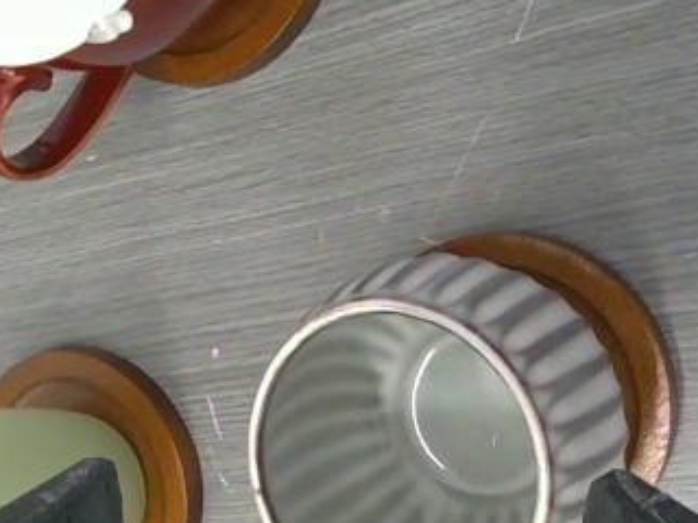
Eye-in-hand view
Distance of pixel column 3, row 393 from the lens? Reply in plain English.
The distance between the lens and pixel column 3, row 393 is 390 millimetres.
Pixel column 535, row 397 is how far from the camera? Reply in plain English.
The estimated depth of pixel column 535, row 397 from the camera is 217 millimetres.
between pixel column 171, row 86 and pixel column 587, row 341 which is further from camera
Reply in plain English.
Of pixel column 171, row 86 and pixel column 587, row 341, the more remote from the camera is pixel column 171, row 86.
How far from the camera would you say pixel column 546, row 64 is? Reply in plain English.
The depth of pixel column 546, row 64 is 299 millimetres.
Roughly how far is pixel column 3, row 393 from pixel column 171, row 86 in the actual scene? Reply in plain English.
The actual distance between pixel column 3, row 393 and pixel column 171, row 86 is close to 146 millimetres.
